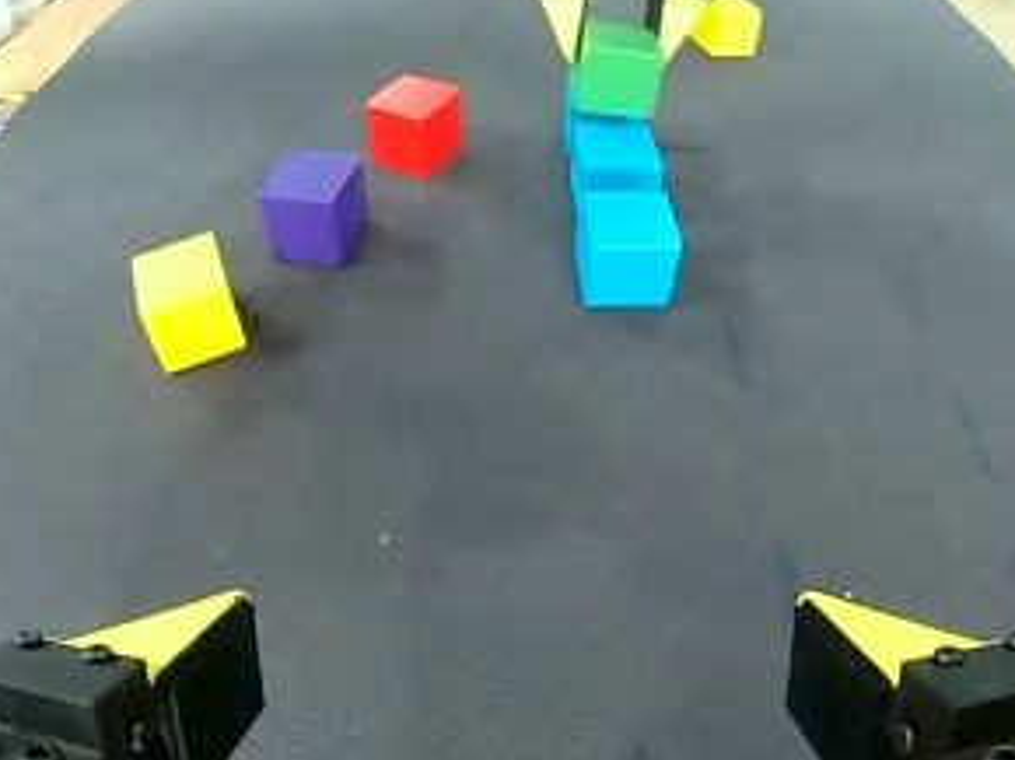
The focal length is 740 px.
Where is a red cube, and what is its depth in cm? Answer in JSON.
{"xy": [414, 117], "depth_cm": 28.2}
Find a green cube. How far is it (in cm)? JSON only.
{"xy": [617, 71], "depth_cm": 26.5}
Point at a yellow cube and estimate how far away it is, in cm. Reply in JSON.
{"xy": [183, 285], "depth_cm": 21.2}
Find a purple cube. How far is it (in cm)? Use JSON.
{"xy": [313, 194], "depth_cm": 24.4}
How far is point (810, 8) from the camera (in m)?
0.470
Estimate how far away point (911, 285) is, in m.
0.277
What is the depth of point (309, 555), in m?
0.189
